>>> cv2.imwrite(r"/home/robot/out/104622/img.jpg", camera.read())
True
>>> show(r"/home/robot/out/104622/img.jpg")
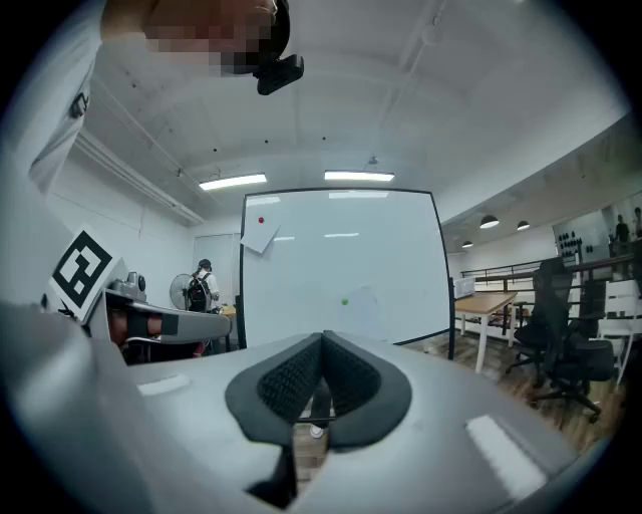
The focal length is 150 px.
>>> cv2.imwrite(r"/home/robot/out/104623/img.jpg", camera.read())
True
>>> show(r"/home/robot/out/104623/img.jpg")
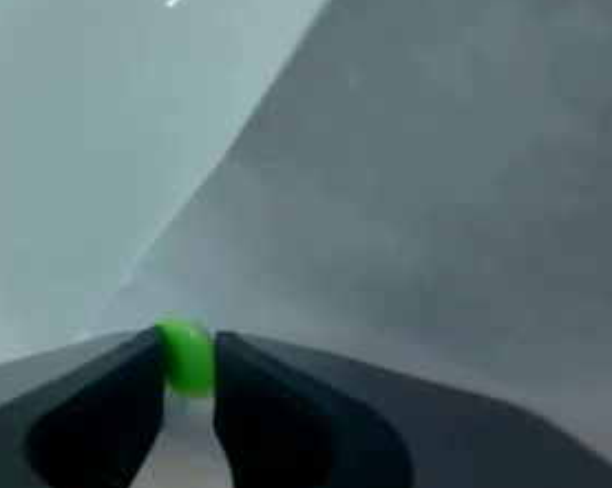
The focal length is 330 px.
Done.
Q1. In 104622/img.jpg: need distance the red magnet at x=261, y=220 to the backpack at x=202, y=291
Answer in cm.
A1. 83.2

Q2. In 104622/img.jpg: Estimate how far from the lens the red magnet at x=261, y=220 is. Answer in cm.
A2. 74.6

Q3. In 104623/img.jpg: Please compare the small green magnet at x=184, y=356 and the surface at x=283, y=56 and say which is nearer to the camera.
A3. surface at x=283, y=56

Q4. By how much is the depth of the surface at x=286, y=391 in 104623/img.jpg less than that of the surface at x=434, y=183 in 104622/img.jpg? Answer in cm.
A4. 316.1

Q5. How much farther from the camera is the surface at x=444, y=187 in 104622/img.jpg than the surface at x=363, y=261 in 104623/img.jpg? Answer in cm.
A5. 299.0

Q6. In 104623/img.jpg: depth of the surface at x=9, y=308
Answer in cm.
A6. 10.4

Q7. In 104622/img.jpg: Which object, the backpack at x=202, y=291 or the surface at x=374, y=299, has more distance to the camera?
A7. backpack at x=202, y=291

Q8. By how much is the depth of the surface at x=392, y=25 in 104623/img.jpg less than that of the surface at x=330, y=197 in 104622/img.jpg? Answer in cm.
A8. 69.7

